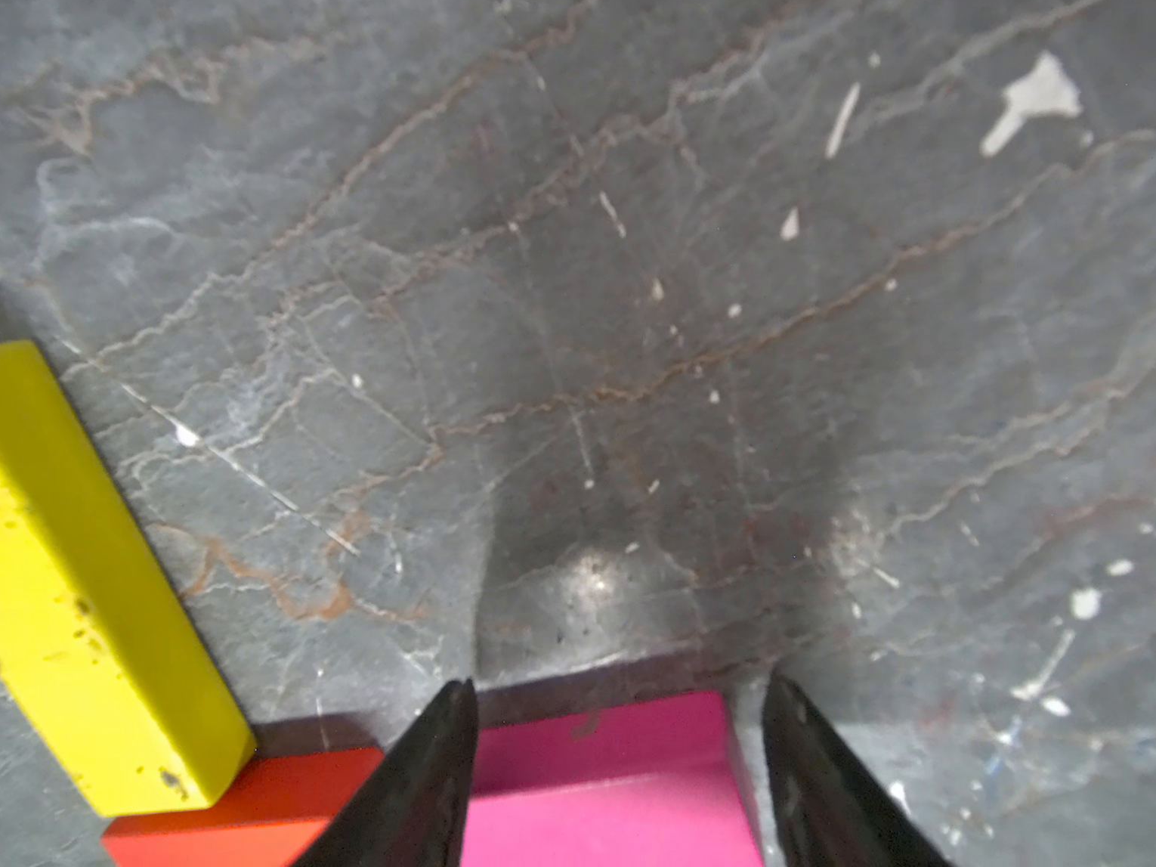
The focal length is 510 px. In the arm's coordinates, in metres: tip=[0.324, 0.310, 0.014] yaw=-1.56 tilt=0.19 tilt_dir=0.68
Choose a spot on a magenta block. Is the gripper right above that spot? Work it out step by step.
Magenta block: pixel (602, 775)
Spot straight below the gripper: (633, 704)
Offset right in the image ≈ -0.003 m
Offset up in the image ≈ -0.005 m
Image right, in the arm's axes = (cos(yaw), sin(yaw)) = (cos(-1.56), sin(-1.56)) = (0.011, -1.000)
Image up, in the arm's axes = (-sin(yaw), cos(yaw)) = (1.000, 0.011)
Move = offset right × image right + offset up × image up = -0.003 × (0.011, -1.000) + (-0.005) × (1.000, 0.011) = (-0.005, 0.003) m
New position = tip + move = (0.324, 0.310) + (-0.005, 0.003) = (0.319, 0.313) m
Length of the move = √((-0.005)² + 0.003²) = 0.006 m
Lined up (within 0.02 m)? 0.006 < 0.02, so yes
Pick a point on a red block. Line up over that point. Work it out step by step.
Red block: pixel (240, 812)
Spot straight below the gripper: (633, 704)
Offset right in the image ≈ -0.078 m
Offset up in the image ≈ -0.027 m
Image right, in the arm's axes = (cos(yaw), sin(yaw)) = (cos(-1.56), sin(-1.56)) = (0.011, -1.000)
Image up, in the arm's axes = (-sin(yaw), cos(yaw)) = (1.000, 0.011)
Move = offset right × image right + offset up × image up = -0.078 × (0.011, -1.000) + (-0.027) × (1.000, 0.011) = (-0.028, 0.078) m
New position = tip + move = (0.324, 0.310) + (-0.028, 0.078) = (0.296, 0.388) m
Length of the move = √((-0.028)² + 0.078²) = 0.083 m
Lined up to begin with (within 0.02 m)? 0.083 ≥ 0.02, so no
